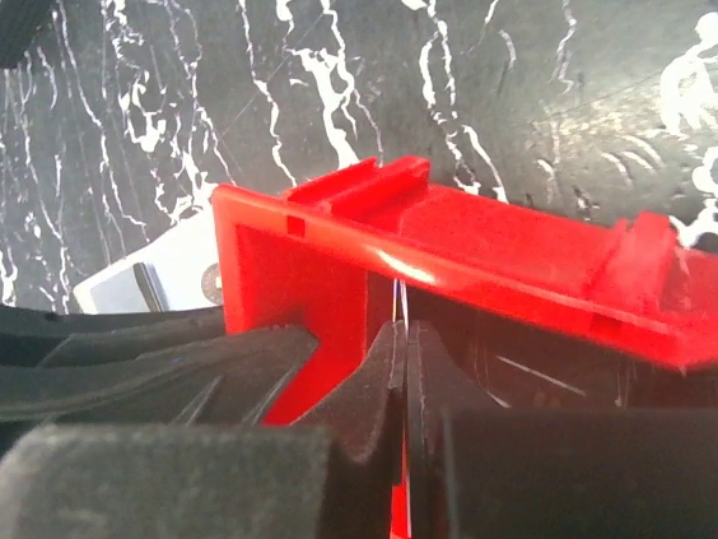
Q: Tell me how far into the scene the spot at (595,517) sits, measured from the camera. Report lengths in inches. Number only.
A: 1.1
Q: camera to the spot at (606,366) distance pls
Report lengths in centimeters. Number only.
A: 21.1
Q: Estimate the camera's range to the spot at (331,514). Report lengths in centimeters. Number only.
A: 3.8
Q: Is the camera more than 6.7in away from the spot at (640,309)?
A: nope
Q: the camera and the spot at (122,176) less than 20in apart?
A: yep
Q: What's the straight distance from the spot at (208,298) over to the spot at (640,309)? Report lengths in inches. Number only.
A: 9.9
